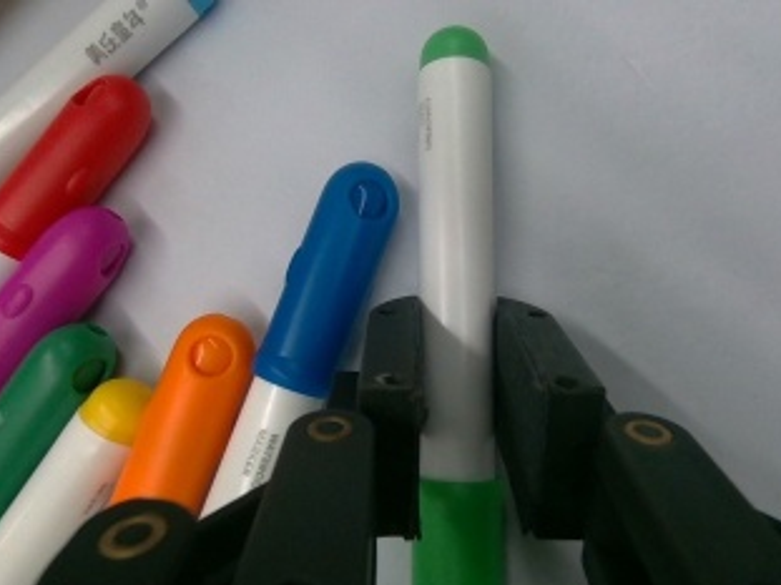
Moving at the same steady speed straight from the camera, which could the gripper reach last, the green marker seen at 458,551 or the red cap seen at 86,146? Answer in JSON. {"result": "the red cap"}
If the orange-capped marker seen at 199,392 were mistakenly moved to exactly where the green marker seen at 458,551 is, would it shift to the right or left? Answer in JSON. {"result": "right"}
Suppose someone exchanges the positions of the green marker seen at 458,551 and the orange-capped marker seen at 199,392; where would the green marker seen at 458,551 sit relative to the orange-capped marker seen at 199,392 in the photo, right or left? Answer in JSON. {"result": "left"}
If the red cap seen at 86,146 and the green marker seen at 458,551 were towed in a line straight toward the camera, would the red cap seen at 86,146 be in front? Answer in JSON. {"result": "no"}
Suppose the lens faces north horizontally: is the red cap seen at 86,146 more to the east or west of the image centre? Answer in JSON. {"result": "west"}
